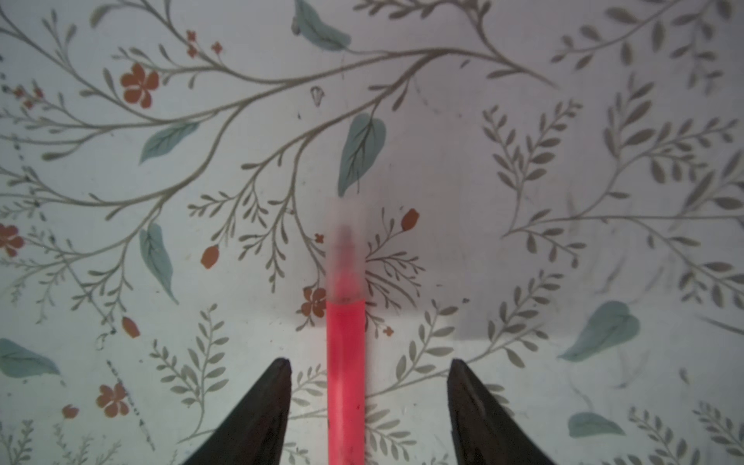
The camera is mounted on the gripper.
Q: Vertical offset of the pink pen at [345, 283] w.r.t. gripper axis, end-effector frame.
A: up by 19 mm
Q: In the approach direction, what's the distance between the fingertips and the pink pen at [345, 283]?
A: 24 mm
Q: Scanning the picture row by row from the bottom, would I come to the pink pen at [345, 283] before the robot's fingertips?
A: no
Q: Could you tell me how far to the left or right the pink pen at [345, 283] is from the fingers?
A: left by 9 mm
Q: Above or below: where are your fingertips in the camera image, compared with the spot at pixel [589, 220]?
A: below
